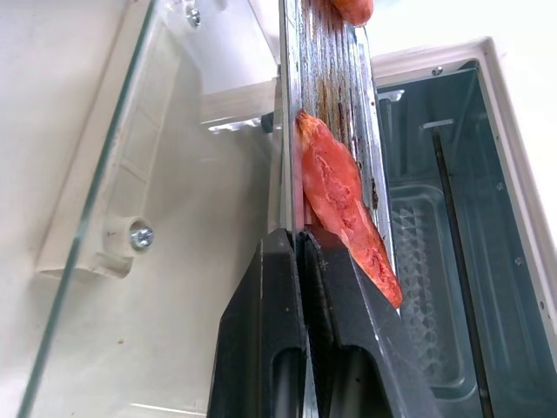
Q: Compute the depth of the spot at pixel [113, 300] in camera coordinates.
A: 15.5 centimeters.
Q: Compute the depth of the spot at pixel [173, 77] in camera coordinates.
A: 22.7 centimeters.
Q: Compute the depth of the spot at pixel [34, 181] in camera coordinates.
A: 13.1 centimeters.
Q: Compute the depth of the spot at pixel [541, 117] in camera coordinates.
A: 21.7 centimeters.
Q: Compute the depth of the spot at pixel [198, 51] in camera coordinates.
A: 26.6 centimeters.
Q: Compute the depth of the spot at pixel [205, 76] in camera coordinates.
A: 27.2 centimeters.
